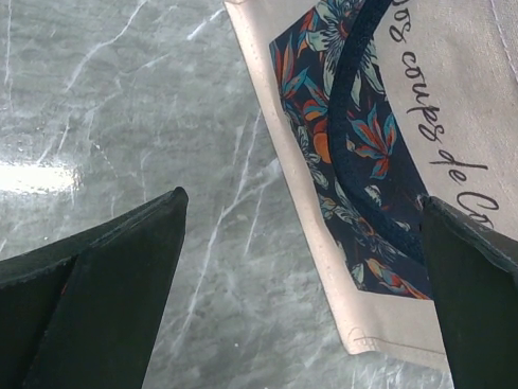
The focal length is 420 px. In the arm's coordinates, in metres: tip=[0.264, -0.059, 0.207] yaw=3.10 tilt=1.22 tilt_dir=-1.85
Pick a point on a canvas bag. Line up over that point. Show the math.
Canvas bag: at (466, 107)
Where the gripper would land: (168, 234)
Gap right in the image: about 0.083 m
Gap up in the image: about 0.051 m
Image right, in the arm's axes = (cos(yaw), sin(yaw)) = (cos(3.10), sin(3.10)) = (-0.999, 0.042)
Image up, in the arm's axes = (-sin(yaw), cos(yaw)) = (-0.042, -0.999)
Move = gap right * image right + gap up * image up = 0.083 * (-0.999, 0.042) + 0.051 * (-0.042, -0.999) = (-0.085, -0.047) m
New position = tip + move = (0.264, -0.059) + (-0.085, -0.047) = (0.179, -0.106) m
Distance to move = sqrt((-0.085)^2 + (-0.047)^2) = 0.097 m
Already lined up (within 0.02 m)? 0.097 >= 0.02, so no
